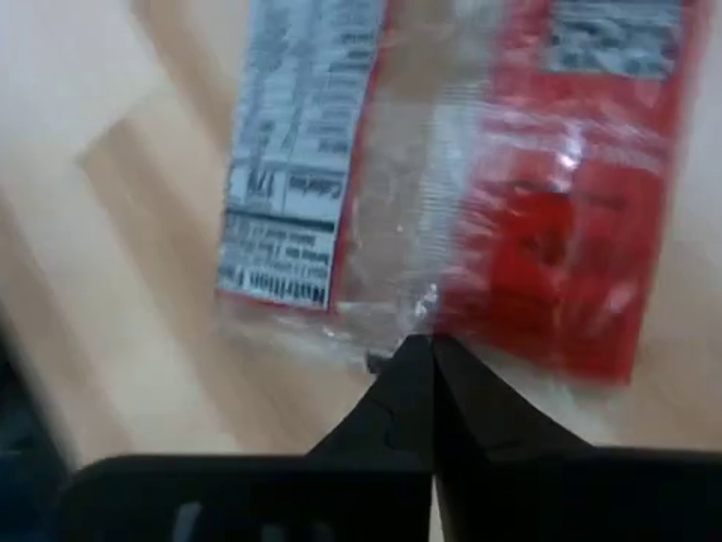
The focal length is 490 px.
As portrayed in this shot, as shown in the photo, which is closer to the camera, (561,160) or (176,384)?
(561,160)

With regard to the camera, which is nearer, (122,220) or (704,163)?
(704,163)

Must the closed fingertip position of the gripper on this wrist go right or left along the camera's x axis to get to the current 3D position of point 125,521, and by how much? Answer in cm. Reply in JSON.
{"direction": "left", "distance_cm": 3.0}

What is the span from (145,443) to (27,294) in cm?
6.8

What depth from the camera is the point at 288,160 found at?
0.387 ft

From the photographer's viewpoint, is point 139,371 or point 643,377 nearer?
point 643,377

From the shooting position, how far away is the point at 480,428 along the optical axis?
64 millimetres

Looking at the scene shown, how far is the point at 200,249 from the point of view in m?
0.15

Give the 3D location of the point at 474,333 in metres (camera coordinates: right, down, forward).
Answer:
(0.025, 0.014, 0.108)

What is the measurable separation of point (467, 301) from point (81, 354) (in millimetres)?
135

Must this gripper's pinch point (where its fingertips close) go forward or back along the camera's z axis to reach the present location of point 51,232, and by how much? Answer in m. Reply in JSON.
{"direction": "forward", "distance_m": 0.061}

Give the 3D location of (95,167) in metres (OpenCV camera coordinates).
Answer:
(-0.087, -0.034, 0.162)

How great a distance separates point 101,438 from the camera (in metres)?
0.17

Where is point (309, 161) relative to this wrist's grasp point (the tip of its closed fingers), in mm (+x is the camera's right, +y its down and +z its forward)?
(-26, -45, 7)

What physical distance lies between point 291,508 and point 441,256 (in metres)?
0.08

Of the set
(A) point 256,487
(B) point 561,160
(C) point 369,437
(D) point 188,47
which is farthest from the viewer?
(D) point 188,47

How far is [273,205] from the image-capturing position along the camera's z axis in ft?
0.39

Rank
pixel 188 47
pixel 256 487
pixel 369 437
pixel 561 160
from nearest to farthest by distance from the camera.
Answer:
1. pixel 256 487
2. pixel 369 437
3. pixel 561 160
4. pixel 188 47

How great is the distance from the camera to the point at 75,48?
0.16 meters

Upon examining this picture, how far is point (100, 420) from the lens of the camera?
168mm

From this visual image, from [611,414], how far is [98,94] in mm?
176

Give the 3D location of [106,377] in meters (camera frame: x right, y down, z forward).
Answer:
(-0.086, 0.036, 0.165)

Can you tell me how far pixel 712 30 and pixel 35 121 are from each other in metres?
0.20

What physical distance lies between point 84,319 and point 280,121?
0.10 m

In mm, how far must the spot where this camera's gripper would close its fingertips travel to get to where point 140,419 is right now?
106

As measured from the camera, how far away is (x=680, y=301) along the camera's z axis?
0.340ft

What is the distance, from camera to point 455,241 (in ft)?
0.34
